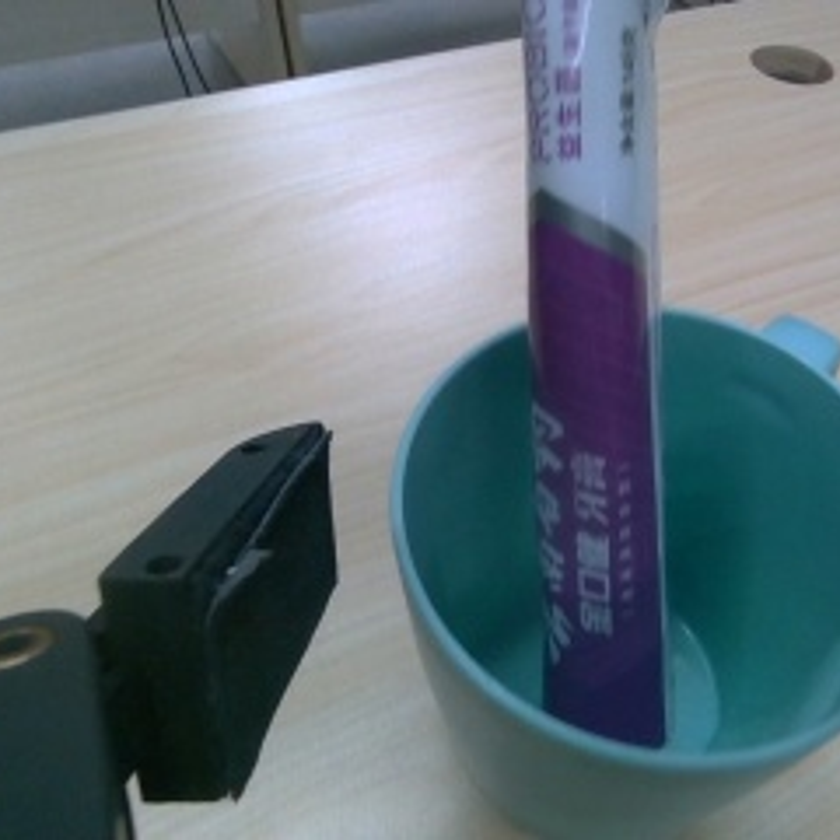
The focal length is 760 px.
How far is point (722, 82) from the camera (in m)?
0.422
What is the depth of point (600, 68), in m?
0.106
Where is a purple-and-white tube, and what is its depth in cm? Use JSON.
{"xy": [589, 36], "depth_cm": 10.5}
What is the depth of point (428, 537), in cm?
14.4
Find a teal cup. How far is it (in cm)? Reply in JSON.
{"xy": [785, 652], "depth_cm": 16.2}
